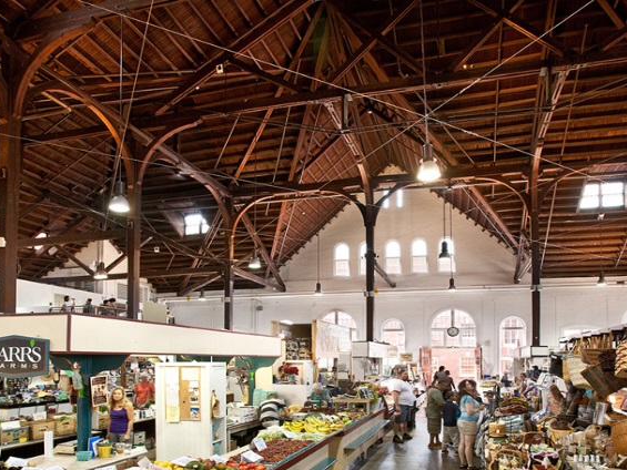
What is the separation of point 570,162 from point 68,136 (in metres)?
12.4

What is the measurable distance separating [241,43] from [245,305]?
54.4 ft

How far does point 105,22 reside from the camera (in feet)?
35.4

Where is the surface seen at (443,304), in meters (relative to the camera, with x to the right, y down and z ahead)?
(4.98, 2.66, 23.75)

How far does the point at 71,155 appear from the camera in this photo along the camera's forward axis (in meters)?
17.0

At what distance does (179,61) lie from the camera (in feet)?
40.2

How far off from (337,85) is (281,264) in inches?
567

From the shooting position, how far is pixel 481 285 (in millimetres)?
23105

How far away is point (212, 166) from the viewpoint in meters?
17.6

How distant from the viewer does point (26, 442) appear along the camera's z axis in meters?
9.71

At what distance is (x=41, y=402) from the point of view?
12235 mm

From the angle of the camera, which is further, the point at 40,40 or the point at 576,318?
the point at 576,318

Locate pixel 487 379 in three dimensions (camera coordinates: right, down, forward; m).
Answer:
(5.93, 4.93, 21.06)

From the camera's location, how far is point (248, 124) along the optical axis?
15980 mm

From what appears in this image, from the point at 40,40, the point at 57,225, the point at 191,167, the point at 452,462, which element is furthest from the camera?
the point at 57,225

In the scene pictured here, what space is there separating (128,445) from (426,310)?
17.4 m

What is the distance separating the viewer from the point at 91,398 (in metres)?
6.62

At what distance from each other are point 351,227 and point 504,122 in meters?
10.7

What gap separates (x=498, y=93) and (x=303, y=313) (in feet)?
46.1

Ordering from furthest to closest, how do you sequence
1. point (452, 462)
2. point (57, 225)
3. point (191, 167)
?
1. point (57, 225)
2. point (191, 167)
3. point (452, 462)

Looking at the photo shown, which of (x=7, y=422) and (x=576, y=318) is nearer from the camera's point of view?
(x=7, y=422)

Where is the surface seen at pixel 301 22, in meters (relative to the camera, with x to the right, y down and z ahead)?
(-0.26, -4.48, 13.13)

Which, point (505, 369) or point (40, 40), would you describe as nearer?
point (40, 40)
